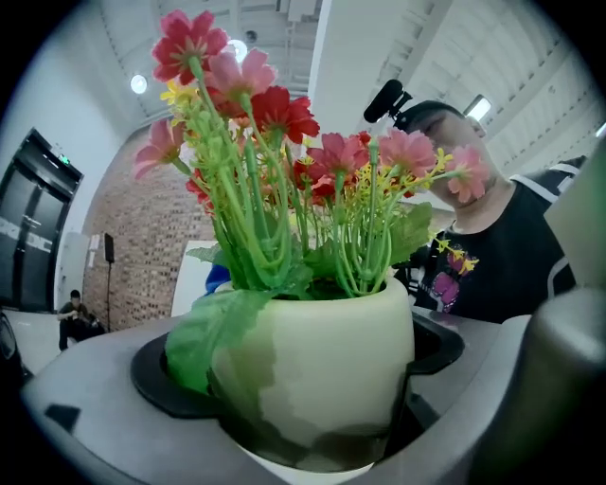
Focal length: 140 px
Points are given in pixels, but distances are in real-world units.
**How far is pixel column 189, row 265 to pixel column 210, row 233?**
1.5 feet

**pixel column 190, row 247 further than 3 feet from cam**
yes

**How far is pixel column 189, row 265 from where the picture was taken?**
4.4 feet

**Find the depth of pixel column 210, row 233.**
5.1 feet

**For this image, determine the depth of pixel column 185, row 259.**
4.5 feet

